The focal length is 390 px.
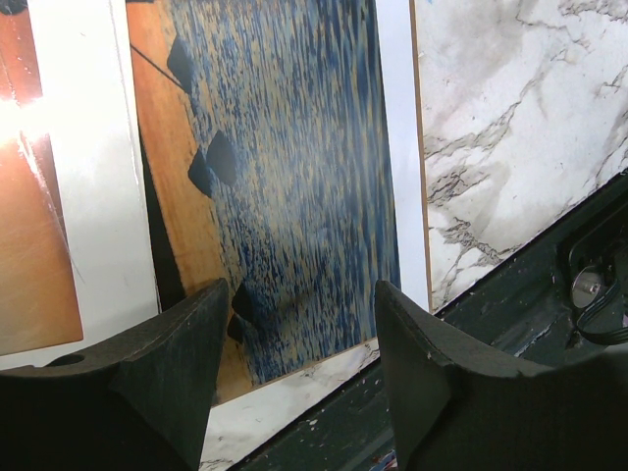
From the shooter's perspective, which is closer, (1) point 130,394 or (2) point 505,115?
(1) point 130,394

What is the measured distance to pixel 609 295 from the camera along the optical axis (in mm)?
274

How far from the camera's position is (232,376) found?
0.537ft

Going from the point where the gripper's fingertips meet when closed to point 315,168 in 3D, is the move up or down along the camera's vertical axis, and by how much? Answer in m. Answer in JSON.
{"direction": "up", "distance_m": 0.048}

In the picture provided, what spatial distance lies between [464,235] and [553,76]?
0.10m

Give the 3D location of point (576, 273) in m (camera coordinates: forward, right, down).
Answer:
(0.247, 0.168, 0.021)

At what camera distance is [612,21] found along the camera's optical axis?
0.22 metres

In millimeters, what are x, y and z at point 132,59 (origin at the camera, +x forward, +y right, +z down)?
(121, -59, -57)

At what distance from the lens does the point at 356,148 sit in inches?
6.41

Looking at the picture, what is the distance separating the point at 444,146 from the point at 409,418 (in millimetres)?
134

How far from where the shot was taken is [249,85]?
0.14 meters

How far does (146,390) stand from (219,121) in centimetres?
9.3

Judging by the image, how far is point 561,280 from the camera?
0.25 meters

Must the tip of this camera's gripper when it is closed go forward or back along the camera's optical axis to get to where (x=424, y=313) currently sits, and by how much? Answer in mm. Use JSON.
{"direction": "back", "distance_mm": 42}

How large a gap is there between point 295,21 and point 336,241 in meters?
0.09

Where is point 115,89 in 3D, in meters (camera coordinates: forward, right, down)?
(0.121, -0.064, -0.048)

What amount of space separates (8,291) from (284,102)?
11.2cm

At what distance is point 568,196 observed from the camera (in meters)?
0.24

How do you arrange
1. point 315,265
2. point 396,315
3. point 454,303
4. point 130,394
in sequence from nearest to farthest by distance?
point 130,394 < point 396,315 < point 315,265 < point 454,303

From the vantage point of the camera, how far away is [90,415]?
0.197ft

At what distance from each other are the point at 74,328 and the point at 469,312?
0.20 meters

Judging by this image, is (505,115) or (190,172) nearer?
(190,172)

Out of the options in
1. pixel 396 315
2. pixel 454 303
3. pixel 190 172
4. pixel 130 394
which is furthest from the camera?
pixel 454 303

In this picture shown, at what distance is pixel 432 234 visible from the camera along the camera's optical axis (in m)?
0.20

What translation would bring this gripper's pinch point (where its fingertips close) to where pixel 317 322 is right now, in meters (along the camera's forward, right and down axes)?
(0.027, 0.007, 0.019)

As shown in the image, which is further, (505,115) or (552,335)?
(552,335)

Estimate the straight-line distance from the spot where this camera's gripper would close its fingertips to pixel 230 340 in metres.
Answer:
0.04
